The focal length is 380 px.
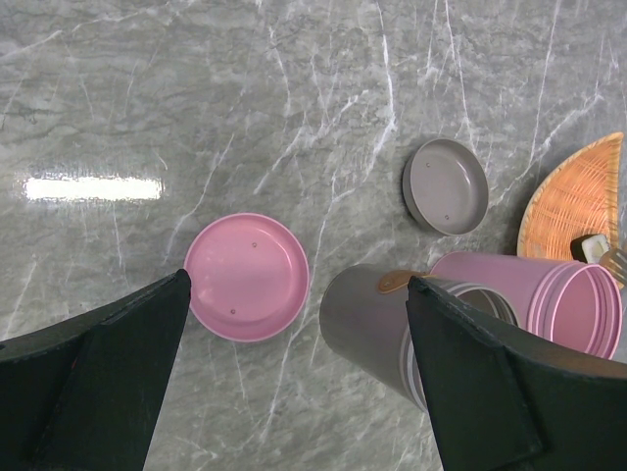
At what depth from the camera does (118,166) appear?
0.32 meters

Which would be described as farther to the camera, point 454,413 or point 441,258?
point 441,258

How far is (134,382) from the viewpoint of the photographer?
0.10 metres

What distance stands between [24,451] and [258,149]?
12.57 inches

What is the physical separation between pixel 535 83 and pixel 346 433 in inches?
20.11

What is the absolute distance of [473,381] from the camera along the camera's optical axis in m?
0.09

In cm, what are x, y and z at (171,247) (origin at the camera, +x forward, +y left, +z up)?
(33.6, 12.3, -0.9)

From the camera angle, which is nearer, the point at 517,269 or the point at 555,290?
the point at 555,290

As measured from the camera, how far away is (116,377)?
96 millimetres

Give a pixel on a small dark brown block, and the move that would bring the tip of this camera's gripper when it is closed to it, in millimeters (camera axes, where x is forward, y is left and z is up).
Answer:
[589,247], offset (380, -392, 4)

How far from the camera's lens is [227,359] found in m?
0.36

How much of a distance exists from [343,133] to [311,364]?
9.53 inches

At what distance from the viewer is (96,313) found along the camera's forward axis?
102 mm

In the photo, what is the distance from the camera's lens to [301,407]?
0.40 metres

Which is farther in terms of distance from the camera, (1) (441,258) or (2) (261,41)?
(1) (441,258)

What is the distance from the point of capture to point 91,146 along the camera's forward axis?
30.8 centimetres

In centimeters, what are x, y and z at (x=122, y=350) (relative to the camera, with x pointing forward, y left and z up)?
(9.9, 4.9, -2.9)

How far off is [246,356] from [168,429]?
0.09 metres
